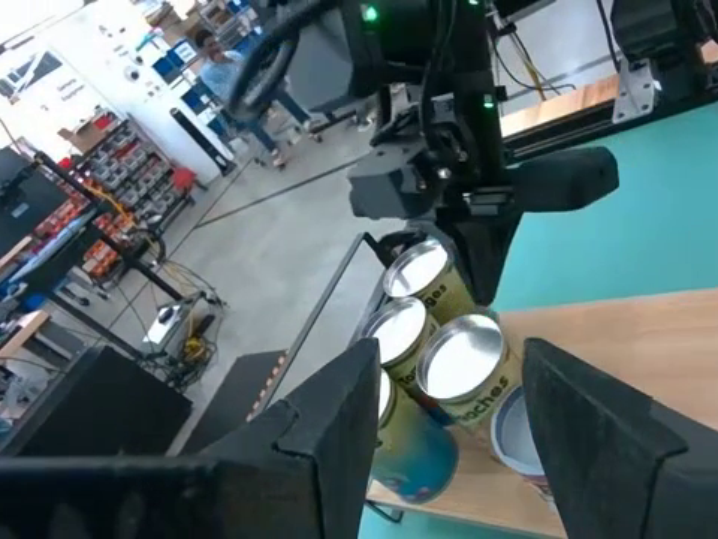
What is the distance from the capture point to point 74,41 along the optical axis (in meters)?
5.42

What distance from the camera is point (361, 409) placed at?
82 mm

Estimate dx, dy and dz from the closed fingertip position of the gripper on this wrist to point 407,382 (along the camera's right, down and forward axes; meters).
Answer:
(0.017, 0.069, 0.270)

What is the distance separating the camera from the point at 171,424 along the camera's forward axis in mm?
2630

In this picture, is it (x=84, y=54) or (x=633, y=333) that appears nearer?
(x=633, y=333)

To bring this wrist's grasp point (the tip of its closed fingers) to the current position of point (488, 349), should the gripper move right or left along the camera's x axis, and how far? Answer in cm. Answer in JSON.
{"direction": "right", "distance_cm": 6.3}

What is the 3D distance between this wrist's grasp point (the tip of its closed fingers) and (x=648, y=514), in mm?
55

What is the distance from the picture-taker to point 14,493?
1.50 inches

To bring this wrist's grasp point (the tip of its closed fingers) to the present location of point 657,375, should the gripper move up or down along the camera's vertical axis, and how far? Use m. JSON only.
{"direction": "down", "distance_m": 0.056}

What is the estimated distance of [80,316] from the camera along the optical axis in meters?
3.19

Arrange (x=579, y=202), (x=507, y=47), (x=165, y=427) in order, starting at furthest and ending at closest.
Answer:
1. (x=165, y=427)
2. (x=507, y=47)
3. (x=579, y=202)

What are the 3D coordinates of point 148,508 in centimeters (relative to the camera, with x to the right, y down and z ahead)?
(-1.6, 1.8, 3.8)

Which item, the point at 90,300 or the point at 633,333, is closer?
the point at 633,333

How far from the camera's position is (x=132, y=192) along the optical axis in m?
5.84

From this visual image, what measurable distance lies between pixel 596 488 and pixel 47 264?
11.483 ft

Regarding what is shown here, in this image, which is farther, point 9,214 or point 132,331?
point 132,331

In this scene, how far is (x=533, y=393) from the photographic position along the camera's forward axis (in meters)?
0.09

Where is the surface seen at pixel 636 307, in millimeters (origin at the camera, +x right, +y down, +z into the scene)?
(227, 31, 374)

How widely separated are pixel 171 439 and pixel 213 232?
2.84 meters

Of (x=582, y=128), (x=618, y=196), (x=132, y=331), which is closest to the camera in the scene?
(x=618, y=196)

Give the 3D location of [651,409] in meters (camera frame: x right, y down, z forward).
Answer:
(0.043, 0.021, 0.067)

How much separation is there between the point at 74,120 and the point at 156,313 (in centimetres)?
291.7

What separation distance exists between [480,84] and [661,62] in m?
0.42

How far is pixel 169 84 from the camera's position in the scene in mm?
5898

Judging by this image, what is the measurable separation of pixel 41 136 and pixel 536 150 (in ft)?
19.39

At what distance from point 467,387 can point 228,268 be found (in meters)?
3.93

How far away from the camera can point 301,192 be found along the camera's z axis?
426.8 centimetres
